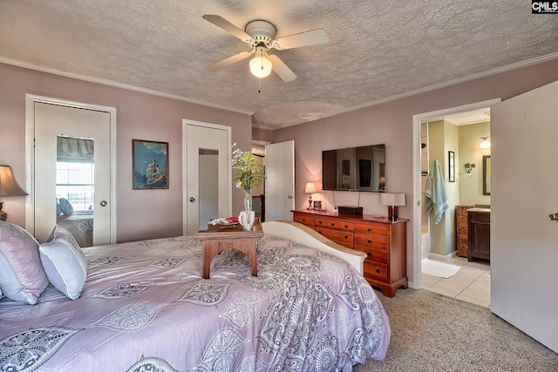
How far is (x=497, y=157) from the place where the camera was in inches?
101

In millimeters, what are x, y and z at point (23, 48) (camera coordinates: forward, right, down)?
(2275, -2279, -1227)

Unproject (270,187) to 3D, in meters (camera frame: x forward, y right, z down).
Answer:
(5.36, -0.17, 0.04)

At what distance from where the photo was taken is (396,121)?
3.49 m

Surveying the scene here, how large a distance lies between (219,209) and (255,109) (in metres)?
1.68

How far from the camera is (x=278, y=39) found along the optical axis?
70.2 inches

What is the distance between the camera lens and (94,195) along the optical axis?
297 centimetres

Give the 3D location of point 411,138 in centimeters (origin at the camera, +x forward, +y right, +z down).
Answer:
(334, 173, -63)

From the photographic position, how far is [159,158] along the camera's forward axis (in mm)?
3408

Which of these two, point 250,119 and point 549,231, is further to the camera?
point 250,119

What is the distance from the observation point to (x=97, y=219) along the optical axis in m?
2.98

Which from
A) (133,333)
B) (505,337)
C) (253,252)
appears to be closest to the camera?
(133,333)

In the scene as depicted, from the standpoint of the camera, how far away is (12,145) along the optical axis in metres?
2.54

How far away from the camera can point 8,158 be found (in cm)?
252

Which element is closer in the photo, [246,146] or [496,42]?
[496,42]

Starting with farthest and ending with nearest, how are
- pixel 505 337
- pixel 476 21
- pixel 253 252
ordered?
pixel 505 337
pixel 476 21
pixel 253 252

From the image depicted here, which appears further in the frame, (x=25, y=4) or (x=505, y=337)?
(x=505, y=337)

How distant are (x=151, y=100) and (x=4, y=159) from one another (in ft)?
5.16

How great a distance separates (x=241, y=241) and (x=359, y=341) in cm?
99

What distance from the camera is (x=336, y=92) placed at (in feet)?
10.9

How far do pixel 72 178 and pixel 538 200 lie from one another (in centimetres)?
457

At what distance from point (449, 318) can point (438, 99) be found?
96.0 inches

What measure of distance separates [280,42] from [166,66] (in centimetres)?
143
